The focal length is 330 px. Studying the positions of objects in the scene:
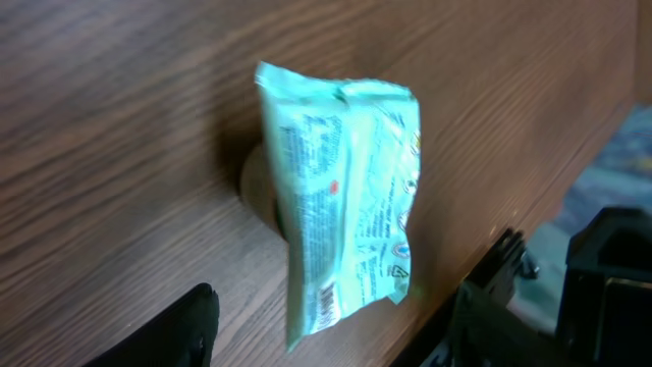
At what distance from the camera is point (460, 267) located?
41.0 centimetres

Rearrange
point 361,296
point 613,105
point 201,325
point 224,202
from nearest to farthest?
point 201,325
point 361,296
point 224,202
point 613,105

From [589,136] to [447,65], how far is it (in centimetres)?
39.0

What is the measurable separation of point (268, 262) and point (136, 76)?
0.153 m

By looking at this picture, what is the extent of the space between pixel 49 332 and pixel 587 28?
0.657 meters

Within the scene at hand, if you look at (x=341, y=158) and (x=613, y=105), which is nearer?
(x=341, y=158)

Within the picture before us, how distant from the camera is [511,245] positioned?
0.434 meters

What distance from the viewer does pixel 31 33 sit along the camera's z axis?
15.5cm

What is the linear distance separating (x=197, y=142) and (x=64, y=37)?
0.264ft

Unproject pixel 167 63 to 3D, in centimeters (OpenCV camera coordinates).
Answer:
(-9.1, -6.9, 18.8)

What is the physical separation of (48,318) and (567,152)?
633 mm

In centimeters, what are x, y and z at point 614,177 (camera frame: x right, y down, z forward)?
(54.4, -1.3, 61.9)

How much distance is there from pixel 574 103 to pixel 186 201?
54.6 cm

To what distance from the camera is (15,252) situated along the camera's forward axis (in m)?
0.169

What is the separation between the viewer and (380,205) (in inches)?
5.98

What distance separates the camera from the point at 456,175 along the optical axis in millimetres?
363

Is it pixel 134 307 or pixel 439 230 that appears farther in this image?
pixel 439 230

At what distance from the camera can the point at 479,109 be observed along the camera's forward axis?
0.360 metres

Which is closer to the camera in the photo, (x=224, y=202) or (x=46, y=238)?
(x=46, y=238)

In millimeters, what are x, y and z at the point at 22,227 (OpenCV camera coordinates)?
(-156, 22, 168)

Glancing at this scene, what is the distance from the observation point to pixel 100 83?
0.173 metres

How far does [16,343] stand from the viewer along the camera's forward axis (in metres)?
0.178

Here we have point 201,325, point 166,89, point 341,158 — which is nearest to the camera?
point 201,325
